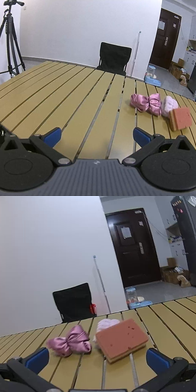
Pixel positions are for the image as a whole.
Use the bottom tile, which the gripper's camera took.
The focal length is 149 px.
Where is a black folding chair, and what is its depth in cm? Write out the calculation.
Pixel: (75, 302)
Edges: (57, 309), (91, 299)
Size in pixels = sqrt((91 - 57)^2 + (309 - 299)^2) = 35 px
True size ≈ 34.2 cm
Depth = focal length * true size / size in pixels = 149 * 34.2 / 35 = 145.6 cm
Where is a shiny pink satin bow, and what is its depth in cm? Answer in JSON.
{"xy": [70, 343], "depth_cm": 36.2}
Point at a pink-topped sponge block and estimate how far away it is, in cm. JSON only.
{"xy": [123, 339], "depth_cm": 31.2}
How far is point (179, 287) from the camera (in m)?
2.784
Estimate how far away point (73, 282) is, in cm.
179.7
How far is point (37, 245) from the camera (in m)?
1.676
